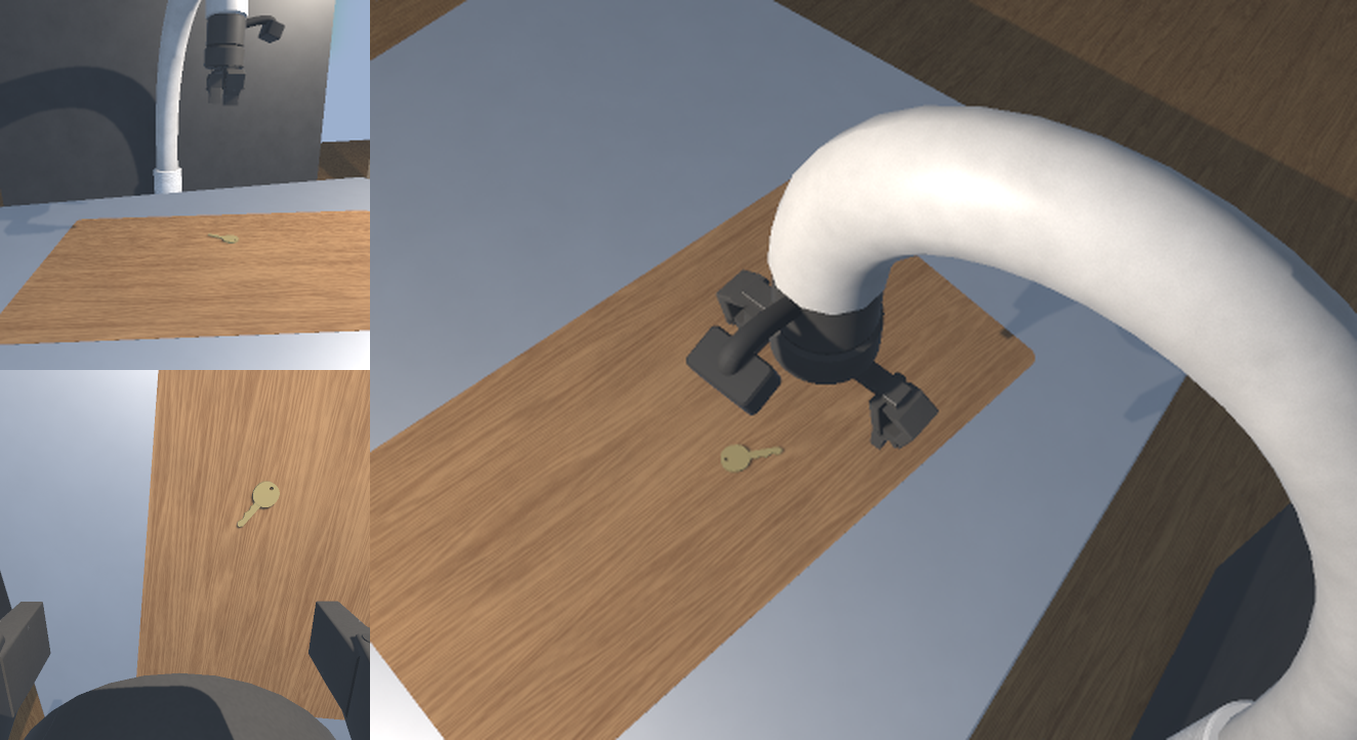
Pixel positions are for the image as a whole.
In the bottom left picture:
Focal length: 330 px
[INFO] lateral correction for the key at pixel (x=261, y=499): right
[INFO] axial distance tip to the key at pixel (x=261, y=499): 0.220 metres
